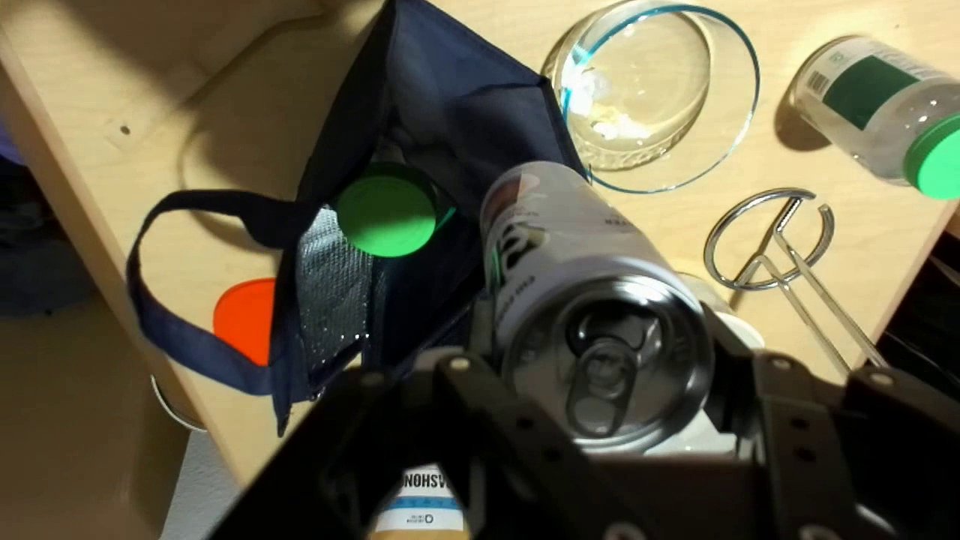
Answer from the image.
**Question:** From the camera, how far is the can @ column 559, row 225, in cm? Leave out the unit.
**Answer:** 17

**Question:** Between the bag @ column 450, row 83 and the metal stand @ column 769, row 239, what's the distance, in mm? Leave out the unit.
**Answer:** 413

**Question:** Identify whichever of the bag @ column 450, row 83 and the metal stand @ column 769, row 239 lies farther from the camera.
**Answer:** metal stand

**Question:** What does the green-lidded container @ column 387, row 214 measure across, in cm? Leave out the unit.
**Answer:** 6

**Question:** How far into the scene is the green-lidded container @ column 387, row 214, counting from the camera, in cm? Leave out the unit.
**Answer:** 32

